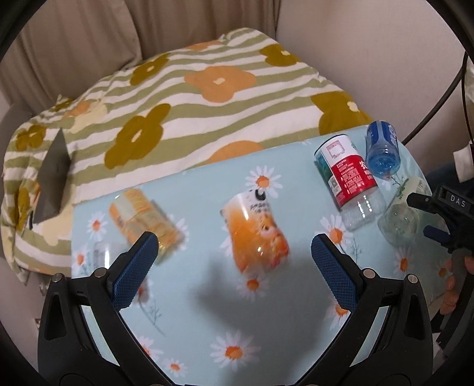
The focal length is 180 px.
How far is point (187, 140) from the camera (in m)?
0.513
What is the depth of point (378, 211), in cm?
18.3
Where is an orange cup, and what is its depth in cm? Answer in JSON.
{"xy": [256, 234], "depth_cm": 17.2}
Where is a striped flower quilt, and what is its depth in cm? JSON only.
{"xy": [177, 104], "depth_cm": 57.9}
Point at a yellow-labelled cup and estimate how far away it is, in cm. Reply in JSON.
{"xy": [139, 219], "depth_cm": 18.4}
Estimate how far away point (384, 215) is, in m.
0.222
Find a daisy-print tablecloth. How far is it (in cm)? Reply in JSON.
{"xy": [207, 326], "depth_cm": 17.2}
